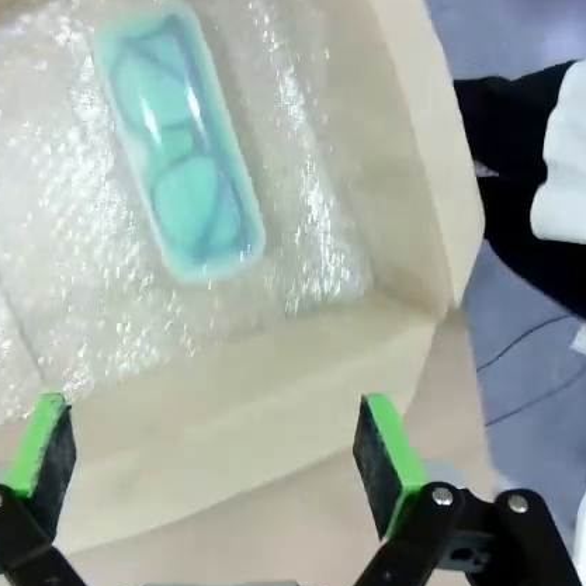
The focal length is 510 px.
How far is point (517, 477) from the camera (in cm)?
152.5
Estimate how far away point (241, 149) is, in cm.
29.9
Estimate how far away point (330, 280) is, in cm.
32.2
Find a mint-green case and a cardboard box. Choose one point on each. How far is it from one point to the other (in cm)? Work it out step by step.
Mint-green case: at (153, 55), depth ≈ 26.5 cm
Cardboard box: at (246, 413), depth ≈ 24.6 cm
Difference in the image plane ≈ 19.9 cm
Depth difference = 26.5 − 24.6 = 1.9 cm
Straight-line distance = √(difference in the image plane² + depth difference²) = √(19.9² + 1.9²) = 20.0 cm
